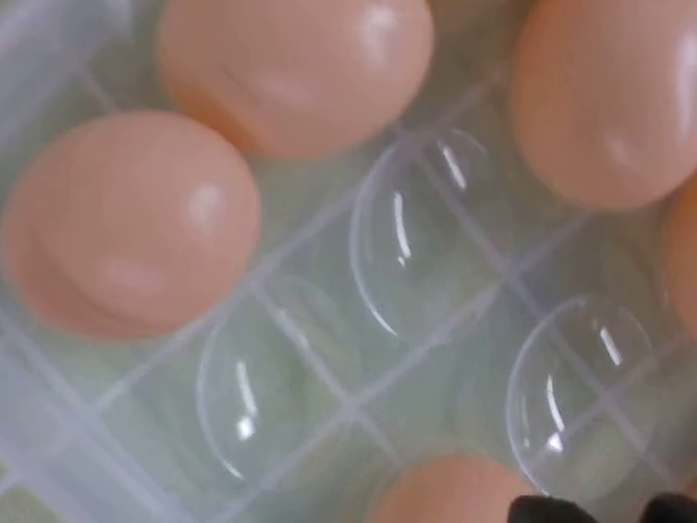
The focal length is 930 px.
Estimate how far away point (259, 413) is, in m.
0.221
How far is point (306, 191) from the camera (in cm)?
21.8
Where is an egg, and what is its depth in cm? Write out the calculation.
Position in the image: (297, 76)
Opposite edges: (162, 74), (425, 74)
Size in the image = 425 - 162 = 263 px
Physical size: about 5.2 cm
Depth = focal length * physical size / size in the image = 930 * 5.2 / 263 = 18.4 cm
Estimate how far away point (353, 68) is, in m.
0.179
